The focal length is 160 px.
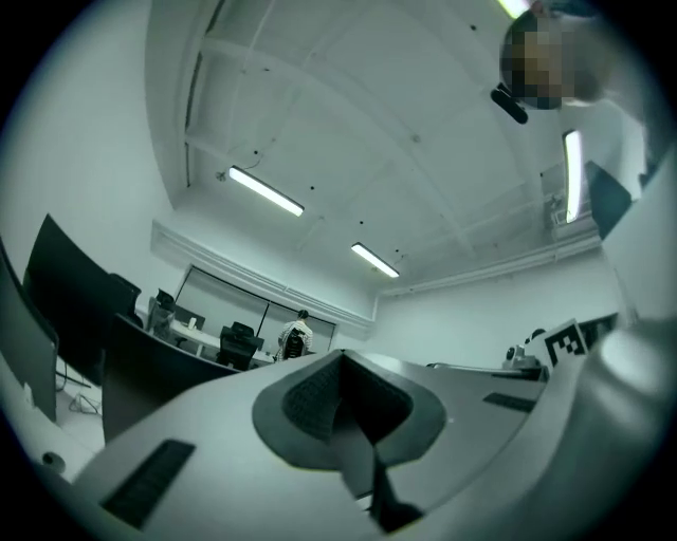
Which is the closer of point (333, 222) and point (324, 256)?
point (333, 222)

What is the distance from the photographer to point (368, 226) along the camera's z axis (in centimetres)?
308.1

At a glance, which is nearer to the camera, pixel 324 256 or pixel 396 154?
pixel 396 154

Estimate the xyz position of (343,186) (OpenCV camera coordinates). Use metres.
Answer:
(0.071, -1.397, 2.432)

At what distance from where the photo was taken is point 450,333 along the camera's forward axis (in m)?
2.73

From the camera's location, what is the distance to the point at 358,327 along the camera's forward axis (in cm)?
411.8

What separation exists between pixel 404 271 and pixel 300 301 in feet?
9.17

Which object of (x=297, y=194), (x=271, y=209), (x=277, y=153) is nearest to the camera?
(x=277, y=153)

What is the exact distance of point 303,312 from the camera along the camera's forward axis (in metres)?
2.61

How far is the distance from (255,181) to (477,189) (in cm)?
322.5

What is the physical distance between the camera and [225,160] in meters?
1.96

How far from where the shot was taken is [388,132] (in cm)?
154.2

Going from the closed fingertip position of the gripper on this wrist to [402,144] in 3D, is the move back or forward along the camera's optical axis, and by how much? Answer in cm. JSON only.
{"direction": "forward", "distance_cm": 152.1}

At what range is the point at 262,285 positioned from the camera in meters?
2.99

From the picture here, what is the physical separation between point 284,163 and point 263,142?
464 millimetres

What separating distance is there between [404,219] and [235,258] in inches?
133.96

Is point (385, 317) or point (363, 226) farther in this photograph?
point (385, 317)

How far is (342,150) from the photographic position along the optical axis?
1.92 m

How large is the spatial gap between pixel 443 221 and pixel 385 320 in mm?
2853

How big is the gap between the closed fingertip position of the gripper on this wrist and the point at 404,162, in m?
2.40

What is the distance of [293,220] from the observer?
333.1cm

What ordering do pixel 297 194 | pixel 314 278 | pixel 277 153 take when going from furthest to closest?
pixel 314 278 > pixel 297 194 > pixel 277 153

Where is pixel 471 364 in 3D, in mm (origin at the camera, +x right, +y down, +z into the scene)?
(2399, 1685, 2154)

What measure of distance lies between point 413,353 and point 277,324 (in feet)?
10.18

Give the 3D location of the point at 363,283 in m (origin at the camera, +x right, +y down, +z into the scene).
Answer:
(0.705, 0.356, 4.546)

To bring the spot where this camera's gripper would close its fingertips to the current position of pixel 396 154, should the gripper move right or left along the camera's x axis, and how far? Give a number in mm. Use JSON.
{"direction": "right", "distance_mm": 733}

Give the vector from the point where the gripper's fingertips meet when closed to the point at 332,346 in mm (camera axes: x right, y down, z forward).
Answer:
(-169, 1884, 3791)
